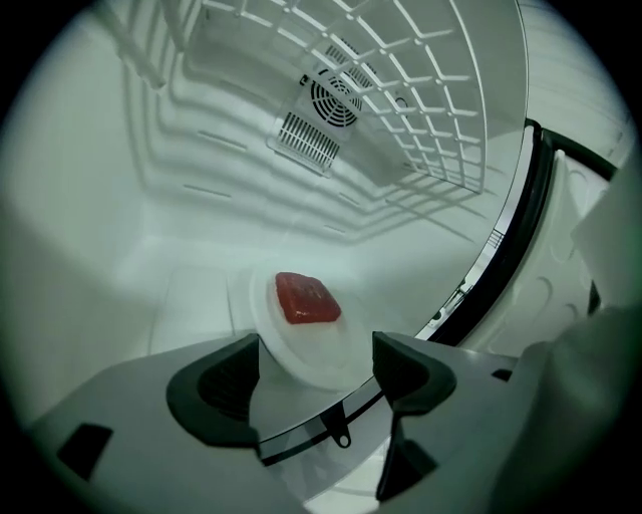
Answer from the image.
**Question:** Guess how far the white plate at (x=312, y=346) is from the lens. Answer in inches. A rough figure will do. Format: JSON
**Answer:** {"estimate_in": 6}

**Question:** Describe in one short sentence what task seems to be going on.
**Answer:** The gripper seems to be placing food into a fridge or freezer, or taking it out.

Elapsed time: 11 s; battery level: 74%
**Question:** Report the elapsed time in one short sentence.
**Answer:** The elapsed time is 11 s.

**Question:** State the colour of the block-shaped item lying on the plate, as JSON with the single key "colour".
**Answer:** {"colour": "red"}

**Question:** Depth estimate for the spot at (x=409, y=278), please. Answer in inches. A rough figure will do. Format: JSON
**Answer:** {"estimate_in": 9}

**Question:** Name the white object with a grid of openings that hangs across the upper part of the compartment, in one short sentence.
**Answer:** It is a white wire rack or shelf.

